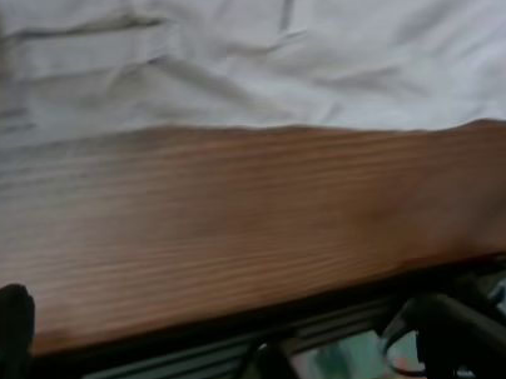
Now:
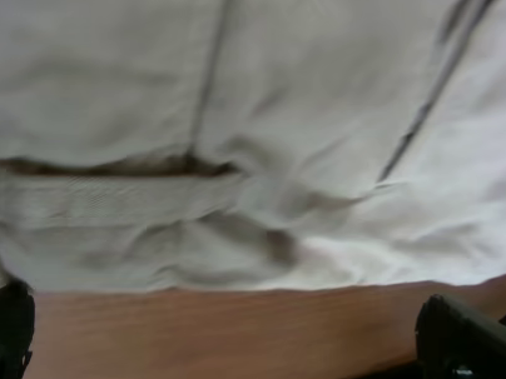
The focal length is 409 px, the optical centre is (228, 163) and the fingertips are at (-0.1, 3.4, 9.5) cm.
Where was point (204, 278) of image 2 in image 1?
[171, 113]
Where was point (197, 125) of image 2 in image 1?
out of view
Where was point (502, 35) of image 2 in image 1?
out of view
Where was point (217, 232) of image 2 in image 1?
[168, 74]
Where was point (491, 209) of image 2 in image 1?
[406, 51]
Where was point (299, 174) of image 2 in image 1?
[214, 26]
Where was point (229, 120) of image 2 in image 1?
out of view
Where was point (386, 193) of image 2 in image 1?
[296, 42]
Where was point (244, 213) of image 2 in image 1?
[187, 61]
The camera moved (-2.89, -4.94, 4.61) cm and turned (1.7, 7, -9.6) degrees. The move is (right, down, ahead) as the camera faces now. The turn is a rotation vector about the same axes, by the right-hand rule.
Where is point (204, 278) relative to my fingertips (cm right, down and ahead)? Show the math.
In image 1: (171, 113)
Lens distortion: small
Without the rotation = (171, 113) rotated by (-1.7, -7, 9.6) degrees = (128, 111)
Disparity in y = 111 − 278 = -167 px
Pixels from centre = 111 − 163 = -52 px
Depth = (focal length × move down − pixels from centre × move ahead) / disparity = (409 × (-4.94) − (-52) × 4.61) / (-167) = (-2020.46 − (-239.72)) / (-167) = -1780.74 / (-167) = 10.7 cm
Right of the camera = (x − centre x) × depth / focal length = (204 − 228) × 10.7 / 409 = -0.6 cm
Down from the camera = (y − centre y) × depth / focal length = (278 − 163) × 10.7 / 409 = 3.0 cm
From the fingertips = (right, down, depth) − fingertips = (-0.6, 3.0, 10.7) − (-0.1, 3.4, 9.5) = (-0.5, -0.4, 1.2) cm
Would the fingertips close on that exact spot? maybe
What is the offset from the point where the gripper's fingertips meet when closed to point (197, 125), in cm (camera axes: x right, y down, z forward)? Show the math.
In image 1: out of view, so can't triangulate
Depth by eye ≈ 8.6 cm
Right of the camera = (x − centre x) × depth / focal length = (197 − 228) × 8.6 / 409 = -0.7 cm
Down from the camera = (y − centre y) × depth / focal length = (125 − 163) × 8.6 / 409 = -0.8 cm
From the fingertips = (right, down, depth) − fingertips = (-0.7, -0.8, 8.6) − (-0.1, 3.4, 9.5) = (-0.6, -4.2, -0.9) cm
Would the fingertips close on that exact spot? no
